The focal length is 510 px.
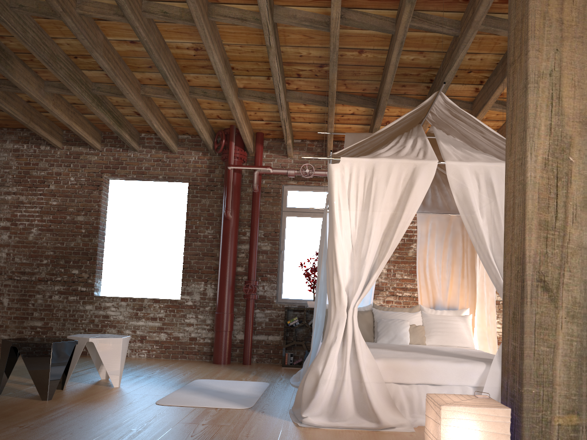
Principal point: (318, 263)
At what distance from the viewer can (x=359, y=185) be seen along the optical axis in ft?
13.3

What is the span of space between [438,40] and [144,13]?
2.75 metres

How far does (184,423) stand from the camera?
3.70m

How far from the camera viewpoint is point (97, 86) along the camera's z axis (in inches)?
241

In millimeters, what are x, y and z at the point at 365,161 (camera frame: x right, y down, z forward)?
(370, -818, 4034)

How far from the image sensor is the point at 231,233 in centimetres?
725

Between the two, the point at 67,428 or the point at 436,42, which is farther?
the point at 436,42

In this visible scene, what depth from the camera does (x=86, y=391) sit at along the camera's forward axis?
474cm

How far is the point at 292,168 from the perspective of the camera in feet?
23.8

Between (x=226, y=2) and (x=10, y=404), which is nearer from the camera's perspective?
(x=10, y=404)

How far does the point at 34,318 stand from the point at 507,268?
23.7 ft

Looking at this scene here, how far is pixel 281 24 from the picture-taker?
15.6 ft

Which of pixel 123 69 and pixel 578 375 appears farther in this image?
pixel 123 69

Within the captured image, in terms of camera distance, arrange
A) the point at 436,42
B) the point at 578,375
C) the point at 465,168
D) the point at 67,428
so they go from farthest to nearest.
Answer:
the point at 436,42 → the point at 465,168 → the point at 67,428 → the point at 578,375

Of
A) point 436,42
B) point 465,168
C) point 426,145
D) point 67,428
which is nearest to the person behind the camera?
point 67,428

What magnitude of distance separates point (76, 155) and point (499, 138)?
6286 millimetres

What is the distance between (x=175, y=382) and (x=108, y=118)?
3556 millimetres

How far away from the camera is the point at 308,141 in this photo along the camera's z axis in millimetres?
7656

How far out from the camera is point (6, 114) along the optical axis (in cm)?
720

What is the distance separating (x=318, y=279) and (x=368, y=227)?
210 cm

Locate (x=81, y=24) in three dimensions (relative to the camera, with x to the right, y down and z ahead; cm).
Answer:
(-216, -217, 459)

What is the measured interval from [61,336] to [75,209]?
6.22 ft

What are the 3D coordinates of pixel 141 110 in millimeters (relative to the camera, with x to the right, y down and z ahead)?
(-2181, -1873, 6193)
